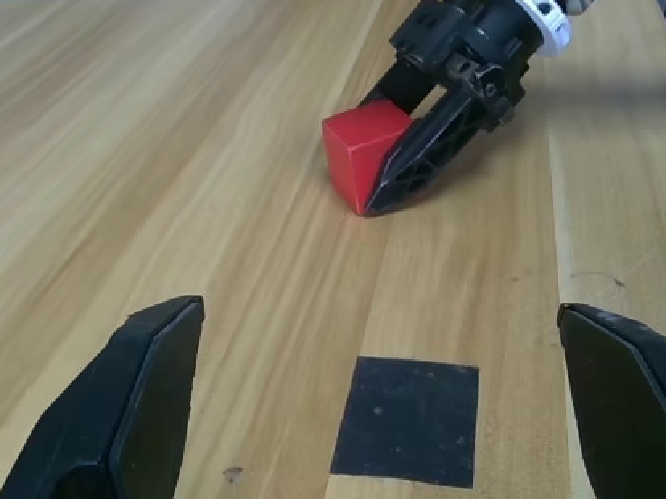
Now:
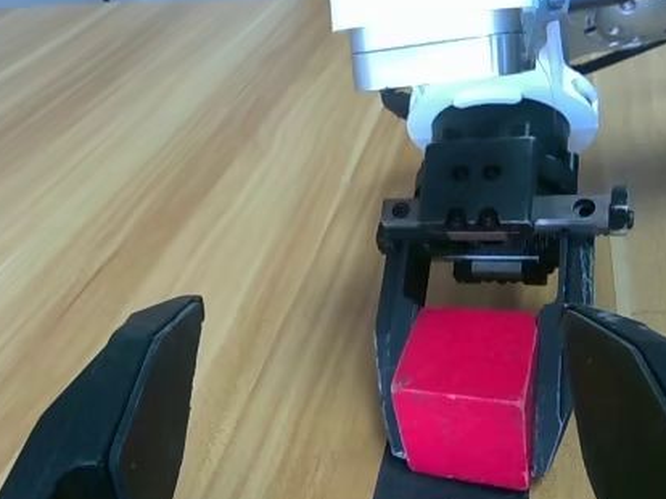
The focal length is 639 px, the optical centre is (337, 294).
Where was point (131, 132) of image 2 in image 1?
[98, 122]
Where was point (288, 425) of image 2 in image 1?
[257, 389]
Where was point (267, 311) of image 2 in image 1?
[235, 287]
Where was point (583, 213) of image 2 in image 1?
moved
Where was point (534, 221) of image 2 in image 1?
moved
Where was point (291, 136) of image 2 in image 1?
[254, 120]
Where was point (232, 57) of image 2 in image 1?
[195, 44]
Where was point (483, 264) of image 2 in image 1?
moved
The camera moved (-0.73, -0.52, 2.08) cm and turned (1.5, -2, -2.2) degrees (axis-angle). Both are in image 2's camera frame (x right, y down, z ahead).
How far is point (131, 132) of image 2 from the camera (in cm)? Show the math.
Same point in image 1: (98, 122)
Lens distortion: small
Corrected for the turn = (98, 122) rotated by (-1.5, 2, 2.2) degrees = (131, 133)
Parallax in y = 133 - 132 = 1 px, too small to triangulate
Depth ≈ 46.8 cm
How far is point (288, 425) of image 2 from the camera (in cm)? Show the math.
Same point in image 1: (257, 389)
Lens distortion: small
Corrected for the turn = (257, 389) rotated by (-1.5, 2, 2.2) degrees = (275, 403)
Parallax in y = 403 - 425 = -22 px
Pixels from centre = 403 - 294 = 109 px
Depth = (focal length × move down - pixels from centre × move ahead) / parallax = (639 × (-0.52) - 109 × 2.08) / (-22) = (-332.28 - 226.72) / (-22) = -559 / (-22) = 25.4 cm
